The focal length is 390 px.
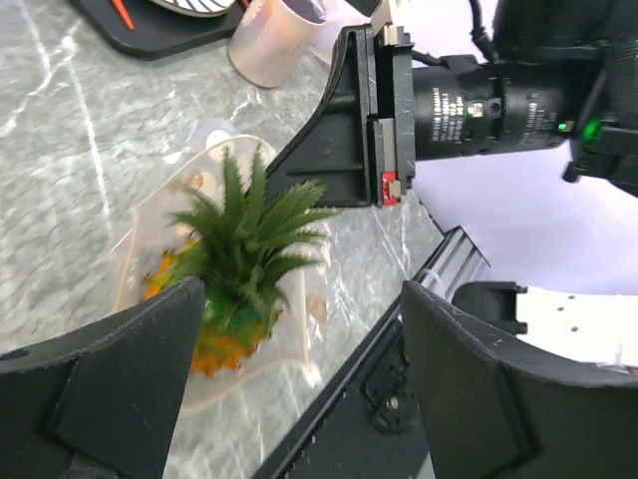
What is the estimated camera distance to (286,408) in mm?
364

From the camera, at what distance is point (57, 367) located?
2.61 inches

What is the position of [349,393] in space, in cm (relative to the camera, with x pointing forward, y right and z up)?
(40.9, 3.3, -15.9)

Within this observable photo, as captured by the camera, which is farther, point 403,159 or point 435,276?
point 435,276

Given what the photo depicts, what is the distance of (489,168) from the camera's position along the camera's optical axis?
0.618m

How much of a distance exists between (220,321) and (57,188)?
0.198m

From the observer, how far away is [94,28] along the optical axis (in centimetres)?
40.9

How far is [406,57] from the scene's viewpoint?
0.202 m

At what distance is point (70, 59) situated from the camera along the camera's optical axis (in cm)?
37.8

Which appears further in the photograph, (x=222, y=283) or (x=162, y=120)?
(x=162, y=120)

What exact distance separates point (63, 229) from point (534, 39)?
35.1cm

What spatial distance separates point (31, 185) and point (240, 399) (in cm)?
24.9

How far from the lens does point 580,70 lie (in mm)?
217

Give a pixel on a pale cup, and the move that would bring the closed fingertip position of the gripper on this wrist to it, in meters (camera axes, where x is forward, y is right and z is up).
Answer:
(280, 51), offset (0.332, -0.040, 0.254)

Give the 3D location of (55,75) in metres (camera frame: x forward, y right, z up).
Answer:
(0.362, -0.246, 0.156)

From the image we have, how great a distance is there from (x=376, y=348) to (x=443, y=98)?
1.034 feet

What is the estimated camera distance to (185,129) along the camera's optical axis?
0.426m

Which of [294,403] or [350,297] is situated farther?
[350,297]
